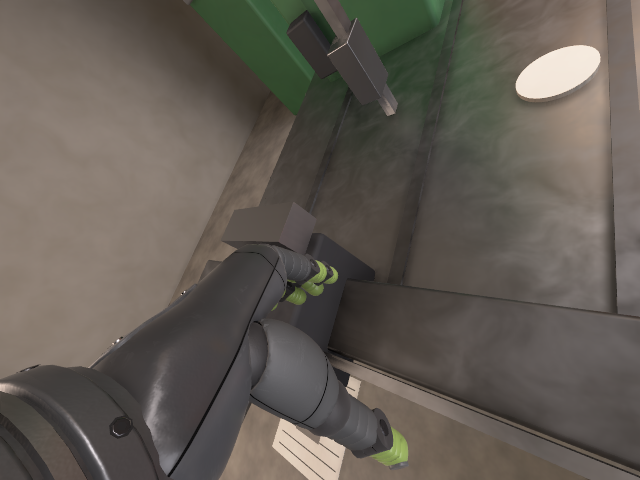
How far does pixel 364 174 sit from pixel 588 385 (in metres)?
0.495

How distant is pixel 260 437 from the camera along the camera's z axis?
5.210ft

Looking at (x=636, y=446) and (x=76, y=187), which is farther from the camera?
(x=76, y=187)

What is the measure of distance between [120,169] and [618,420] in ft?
12.097

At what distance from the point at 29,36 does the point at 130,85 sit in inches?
30.00

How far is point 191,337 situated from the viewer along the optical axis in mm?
75

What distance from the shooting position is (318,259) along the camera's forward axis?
37.2 cm

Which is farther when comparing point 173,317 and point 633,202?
point 633,202

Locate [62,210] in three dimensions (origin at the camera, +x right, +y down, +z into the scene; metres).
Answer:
(-2.453, -0.281, 2.566)

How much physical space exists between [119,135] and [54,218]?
104.1cm

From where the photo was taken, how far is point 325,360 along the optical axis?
0.350ft

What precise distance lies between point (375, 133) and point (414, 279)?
39.3 centimetres

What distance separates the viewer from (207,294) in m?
0.095

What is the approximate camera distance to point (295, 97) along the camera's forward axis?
2.956 metres

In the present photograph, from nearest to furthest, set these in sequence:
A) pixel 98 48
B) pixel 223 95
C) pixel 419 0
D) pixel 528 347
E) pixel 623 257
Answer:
1. pixel 528 347
2. pixel 623 257
3. pixel 419 0
4. pixel 98 48
5. pixel 223 95

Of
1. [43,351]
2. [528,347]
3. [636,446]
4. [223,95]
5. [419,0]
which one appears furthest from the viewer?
[223,95]

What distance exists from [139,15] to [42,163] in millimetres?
1953

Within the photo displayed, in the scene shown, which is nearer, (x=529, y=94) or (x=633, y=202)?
(x=633, y=202)

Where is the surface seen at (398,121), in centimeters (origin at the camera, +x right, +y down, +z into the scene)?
(18.1, -27.3, 62.1)

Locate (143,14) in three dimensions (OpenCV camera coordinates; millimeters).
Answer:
(-1986, -2537, 3031)

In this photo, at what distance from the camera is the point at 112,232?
2.843m

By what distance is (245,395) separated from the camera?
0.080m

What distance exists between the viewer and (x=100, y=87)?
2763 millimetres
